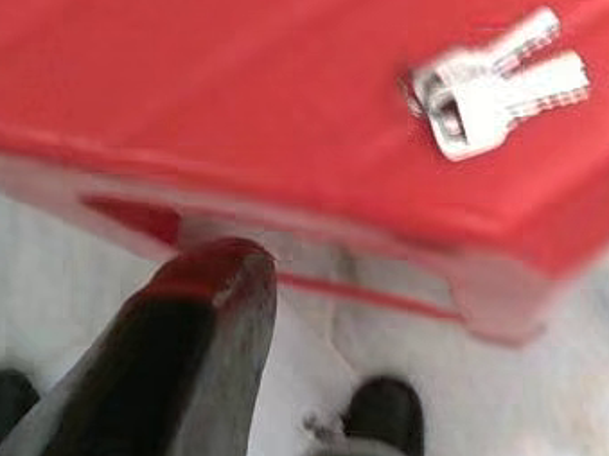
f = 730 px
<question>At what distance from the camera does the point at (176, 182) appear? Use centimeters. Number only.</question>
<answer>25.2</answer>
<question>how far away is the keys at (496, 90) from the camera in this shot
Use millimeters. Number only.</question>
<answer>230</answer>
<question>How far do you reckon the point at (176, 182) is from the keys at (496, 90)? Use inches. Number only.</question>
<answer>4.4</answer>
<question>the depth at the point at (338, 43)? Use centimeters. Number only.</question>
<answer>24.2</answer>
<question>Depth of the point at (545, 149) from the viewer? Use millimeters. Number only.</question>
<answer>228</answer>
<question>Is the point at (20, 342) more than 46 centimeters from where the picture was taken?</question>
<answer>yes</answer>
